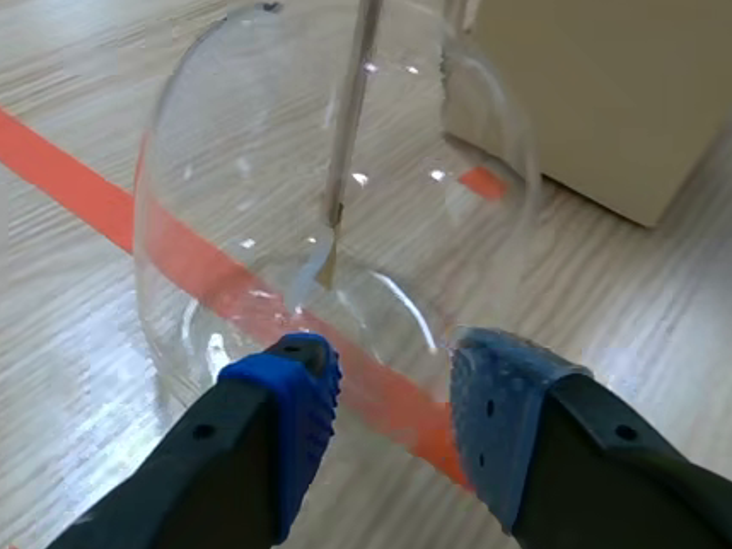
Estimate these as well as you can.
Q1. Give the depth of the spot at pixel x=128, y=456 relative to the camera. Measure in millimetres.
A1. 164 millimetres

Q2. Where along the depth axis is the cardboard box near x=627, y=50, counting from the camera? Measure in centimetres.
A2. 23.7 centimetres

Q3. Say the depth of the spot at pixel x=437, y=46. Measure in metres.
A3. 0.123 metres

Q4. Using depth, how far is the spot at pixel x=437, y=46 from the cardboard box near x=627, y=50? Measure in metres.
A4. 0.142 metres

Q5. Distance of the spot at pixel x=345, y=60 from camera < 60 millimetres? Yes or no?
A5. No

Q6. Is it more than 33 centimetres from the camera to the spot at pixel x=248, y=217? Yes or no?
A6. No

